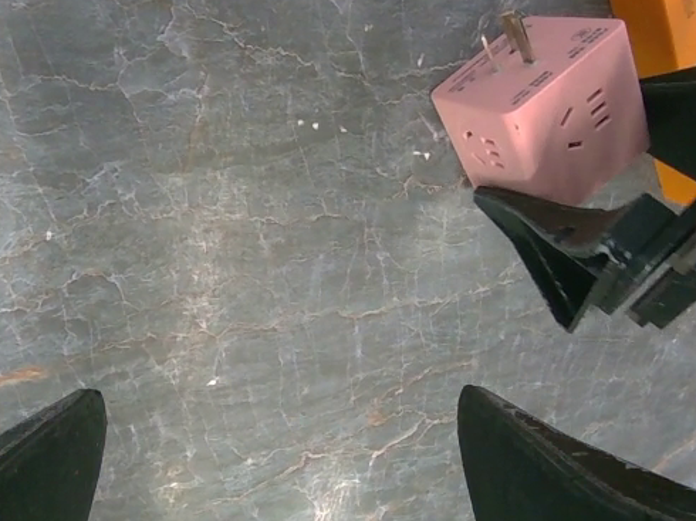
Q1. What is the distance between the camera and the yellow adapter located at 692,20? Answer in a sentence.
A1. The camera is 10.9 inches from the yellow adapter located at 692,20.

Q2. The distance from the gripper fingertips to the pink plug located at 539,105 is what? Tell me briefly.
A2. Roughly 6.5 inches.

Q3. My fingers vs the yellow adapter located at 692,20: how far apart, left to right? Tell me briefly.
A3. From here, 7.4 inches to the right.

